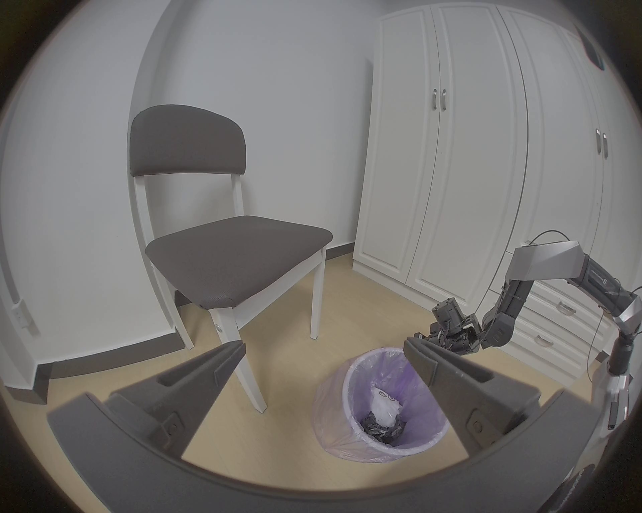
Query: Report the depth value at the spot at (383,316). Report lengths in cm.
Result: 79.4 cm
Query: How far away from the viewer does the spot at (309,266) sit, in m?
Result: 0.440 m
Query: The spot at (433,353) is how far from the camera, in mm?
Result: 63 mm
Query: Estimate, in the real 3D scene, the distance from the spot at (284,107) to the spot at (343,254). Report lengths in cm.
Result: 110.3 cm
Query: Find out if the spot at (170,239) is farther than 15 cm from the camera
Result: yes
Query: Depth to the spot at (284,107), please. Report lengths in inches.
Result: 26.9 in
